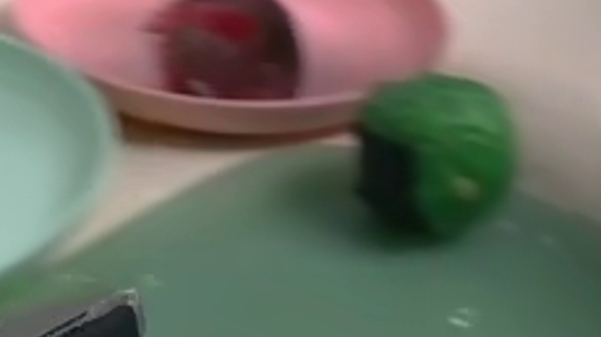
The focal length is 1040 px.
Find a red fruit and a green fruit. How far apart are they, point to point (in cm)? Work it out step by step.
Red fruit: pixel (228, 37), depth ≈ 38.3 cm
Green fruit: pixel (437, 150), depth ≈ 32.8 cm
Offset in the image plane ≈ 8.9 cm
Depth offset = 38.3 - 32.8 = 5.5 cm
Distance = √(offset in the image plane² + depth offset²) = √(8.9² + 5.5²) = 10.5 cm
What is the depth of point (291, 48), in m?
0.400
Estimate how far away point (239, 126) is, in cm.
39.1
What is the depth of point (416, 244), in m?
0.357
